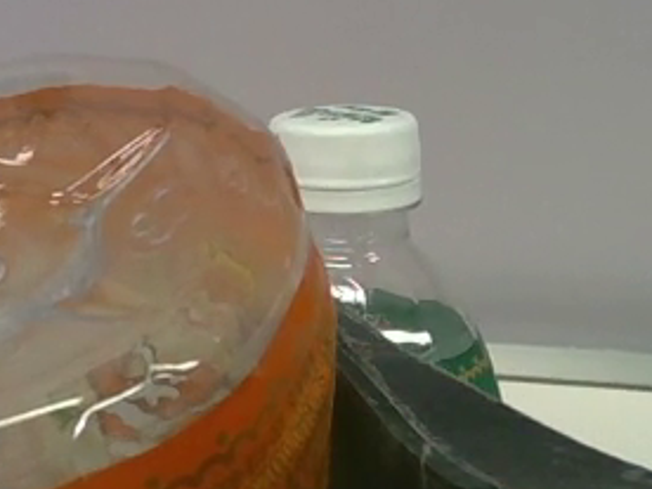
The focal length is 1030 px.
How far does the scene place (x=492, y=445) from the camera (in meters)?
0.087

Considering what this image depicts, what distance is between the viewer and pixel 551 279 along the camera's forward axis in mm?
578

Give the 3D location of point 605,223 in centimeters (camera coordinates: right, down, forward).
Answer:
(13.2, -1.2, 54.4)

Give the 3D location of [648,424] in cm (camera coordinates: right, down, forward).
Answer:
(15.7, 8.9, 57.6)

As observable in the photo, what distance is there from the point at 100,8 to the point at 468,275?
24.6cm

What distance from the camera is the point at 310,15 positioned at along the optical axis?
0.462 metres

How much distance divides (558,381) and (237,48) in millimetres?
258

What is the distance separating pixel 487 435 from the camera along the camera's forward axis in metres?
0.089

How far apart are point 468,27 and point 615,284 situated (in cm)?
18.2

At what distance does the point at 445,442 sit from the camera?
0.086m

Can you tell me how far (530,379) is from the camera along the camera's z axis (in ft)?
1.963

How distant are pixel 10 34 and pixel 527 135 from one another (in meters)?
0.251

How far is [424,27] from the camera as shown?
18.25 inches

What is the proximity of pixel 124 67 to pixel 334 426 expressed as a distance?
40.6cm

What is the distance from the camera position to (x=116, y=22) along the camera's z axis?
18.55 inches

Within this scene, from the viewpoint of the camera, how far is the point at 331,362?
108mm

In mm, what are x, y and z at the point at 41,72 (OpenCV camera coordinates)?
(-141, -86, 493)
